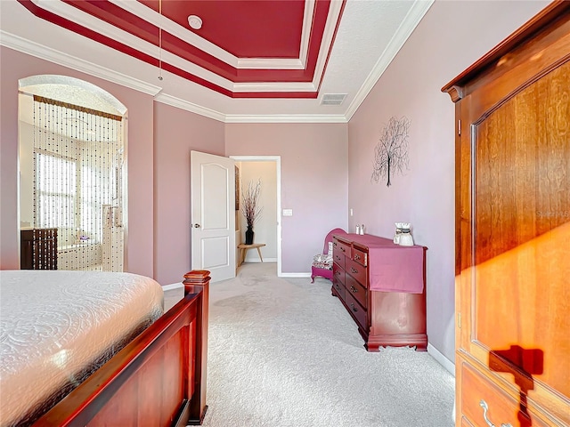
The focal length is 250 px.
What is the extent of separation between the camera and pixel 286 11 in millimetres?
2545

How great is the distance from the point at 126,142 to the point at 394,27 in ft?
10.7

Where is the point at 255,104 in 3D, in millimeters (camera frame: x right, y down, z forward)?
(-479, -1752, 4070)

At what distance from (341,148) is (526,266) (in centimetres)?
409

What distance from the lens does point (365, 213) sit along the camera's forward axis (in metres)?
3.57

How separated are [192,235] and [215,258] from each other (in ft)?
1.84

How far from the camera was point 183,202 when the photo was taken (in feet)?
13.4

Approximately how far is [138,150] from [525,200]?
3820mm

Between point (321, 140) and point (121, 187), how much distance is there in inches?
127

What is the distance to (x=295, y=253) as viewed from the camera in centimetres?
456

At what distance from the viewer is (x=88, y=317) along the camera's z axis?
0.83 m

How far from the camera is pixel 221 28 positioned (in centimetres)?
278

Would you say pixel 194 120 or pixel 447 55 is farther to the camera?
pixel 194 120

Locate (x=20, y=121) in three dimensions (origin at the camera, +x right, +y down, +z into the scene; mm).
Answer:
(-4113, -1436, 3947)

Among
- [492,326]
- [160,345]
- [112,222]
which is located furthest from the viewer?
[112,222]

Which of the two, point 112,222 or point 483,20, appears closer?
point 483,20

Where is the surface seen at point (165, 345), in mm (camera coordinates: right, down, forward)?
(-486, 537, 1028)

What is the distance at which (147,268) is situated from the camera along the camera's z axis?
342cm

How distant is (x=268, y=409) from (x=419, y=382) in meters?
1.03

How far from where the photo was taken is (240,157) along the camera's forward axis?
15.1 feet

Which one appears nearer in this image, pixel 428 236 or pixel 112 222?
pixel 428 236

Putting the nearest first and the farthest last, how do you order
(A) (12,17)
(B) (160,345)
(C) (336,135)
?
(B) (160,345) < (A) (12,17) < (C) (336,135)

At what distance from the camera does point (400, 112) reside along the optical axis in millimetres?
2494
